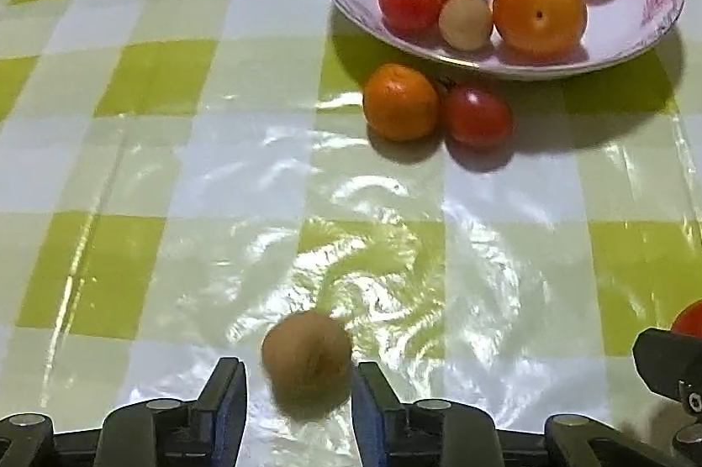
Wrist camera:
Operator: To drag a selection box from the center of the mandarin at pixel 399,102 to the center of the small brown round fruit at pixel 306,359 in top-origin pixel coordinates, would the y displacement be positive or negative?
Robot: positive
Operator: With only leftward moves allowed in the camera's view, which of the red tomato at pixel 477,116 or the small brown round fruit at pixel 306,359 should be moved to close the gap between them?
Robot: the red tomato
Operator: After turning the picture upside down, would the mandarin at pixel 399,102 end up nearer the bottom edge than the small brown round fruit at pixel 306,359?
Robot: yes
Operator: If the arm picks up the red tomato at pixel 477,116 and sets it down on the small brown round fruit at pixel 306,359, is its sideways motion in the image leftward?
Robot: yes
